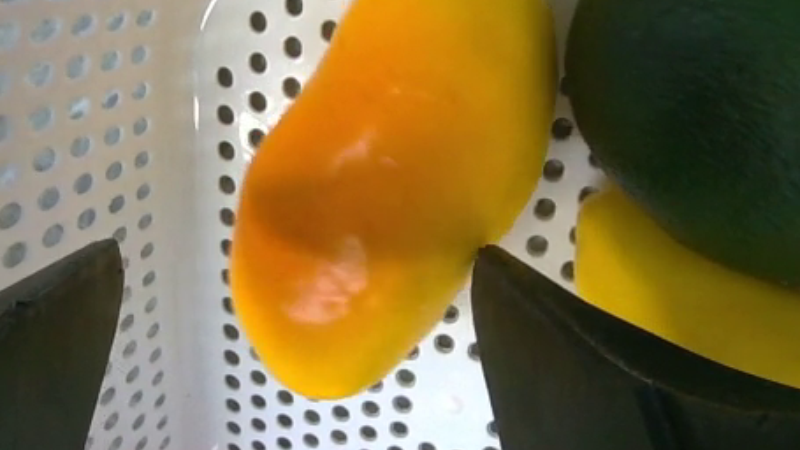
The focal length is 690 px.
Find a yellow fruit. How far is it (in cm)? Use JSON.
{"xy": [401, 160], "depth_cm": 14.1}
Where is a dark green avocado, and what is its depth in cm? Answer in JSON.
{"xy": [714, 62], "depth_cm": 11.2}
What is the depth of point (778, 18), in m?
0.108
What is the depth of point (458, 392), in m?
0.227
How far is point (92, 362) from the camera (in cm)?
13.2
